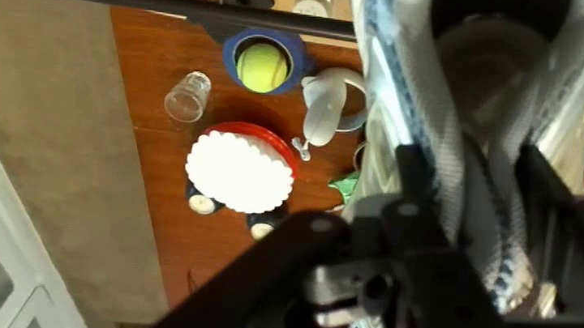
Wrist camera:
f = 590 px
The camera's distance to point 308,136 comes out to 73.1 cm.
From where the picture was taken, point 103,199 is about 221.8 cm away.
Between point 162,260 and point 54,62, the one that lies farther from the camera is point 54,62.
Point 19,166 sits 219.3 cm from the camera.
The camera sees point 266,175 at a depth of 83.7 cm.
The picture puts point 260,208 at a depth of 87.9 cm.
Point 260,208 lies at a distance from point 266,175 of about 6.5 cm.
